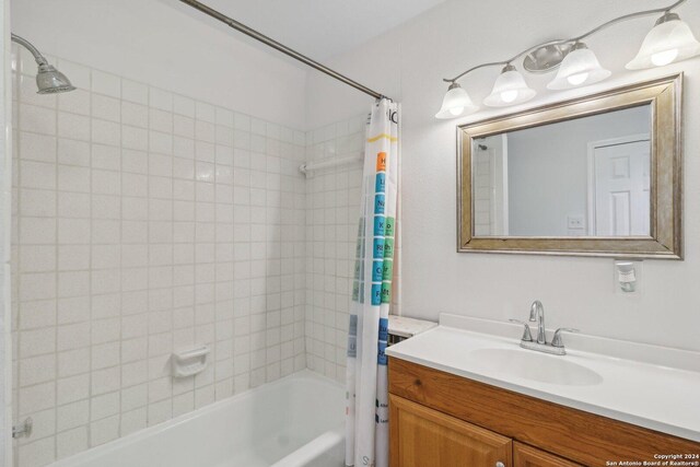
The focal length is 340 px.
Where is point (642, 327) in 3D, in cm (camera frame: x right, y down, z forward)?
(104, 33, 121)

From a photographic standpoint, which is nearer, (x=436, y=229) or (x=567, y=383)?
(x=567, y=383)

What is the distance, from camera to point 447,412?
1223 mm

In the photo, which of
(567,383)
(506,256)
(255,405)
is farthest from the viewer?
(255,405)

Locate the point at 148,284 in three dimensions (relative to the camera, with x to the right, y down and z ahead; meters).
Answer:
(-0.99, 0.25, 1.67)

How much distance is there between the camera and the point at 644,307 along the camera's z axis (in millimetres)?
1206

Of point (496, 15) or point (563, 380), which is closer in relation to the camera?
point (563, 380)

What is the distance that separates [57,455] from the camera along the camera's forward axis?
1.42 m

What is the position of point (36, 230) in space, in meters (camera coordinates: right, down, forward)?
(-1.26, -0.01, 1.37)

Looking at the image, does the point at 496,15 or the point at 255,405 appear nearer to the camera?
the point at 496,15

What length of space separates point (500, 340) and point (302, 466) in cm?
99

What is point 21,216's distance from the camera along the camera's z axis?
52.8 inches

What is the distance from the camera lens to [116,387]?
157 centimetres

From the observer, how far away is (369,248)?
5.37 feet

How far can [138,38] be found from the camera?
1.64 m

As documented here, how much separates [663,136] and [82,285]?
7.59 ft

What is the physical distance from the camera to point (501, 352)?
1380 mm

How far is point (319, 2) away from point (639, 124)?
4.92 ft

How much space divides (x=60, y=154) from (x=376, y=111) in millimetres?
1405

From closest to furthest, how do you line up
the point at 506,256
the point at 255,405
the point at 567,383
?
the point at 567,383 < the point at 506,256 < the point at 255,405

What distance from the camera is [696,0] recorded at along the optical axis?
3.66ft

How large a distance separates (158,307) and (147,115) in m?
0.95

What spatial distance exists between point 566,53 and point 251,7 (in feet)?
4.89
